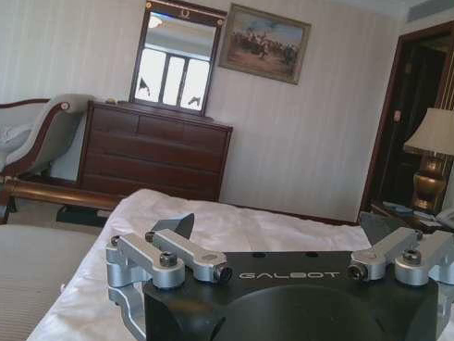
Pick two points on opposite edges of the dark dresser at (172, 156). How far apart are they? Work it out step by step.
Real size ~ 114.0 cm
Opposite edges: (83, 143), (224, 165)
Size in pixels = sqrt((224 - 83)**2 + (165 - 143)**2) = 143 px
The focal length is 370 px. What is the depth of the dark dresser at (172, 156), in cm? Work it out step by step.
Distance from the camera = focal length * real size / size in pixels = 370 * 114.0 / 143 = 295.0 cm
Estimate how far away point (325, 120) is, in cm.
373.6
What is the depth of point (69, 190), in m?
1.547
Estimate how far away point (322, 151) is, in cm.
376.7
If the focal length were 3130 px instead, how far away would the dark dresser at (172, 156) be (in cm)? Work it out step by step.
Distance from the camera = focal length * real size / size in pixels = 3130 * 114.0 / 143 = 2495.2 cm
